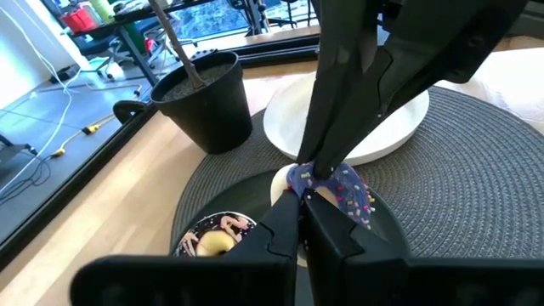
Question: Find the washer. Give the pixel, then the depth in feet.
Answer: no washer in this image

Question: Where in the image do you see a purple donut, and how far from the camera (in feet)?
Answer: (341,187), 0.4 ft

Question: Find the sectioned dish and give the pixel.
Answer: not in view

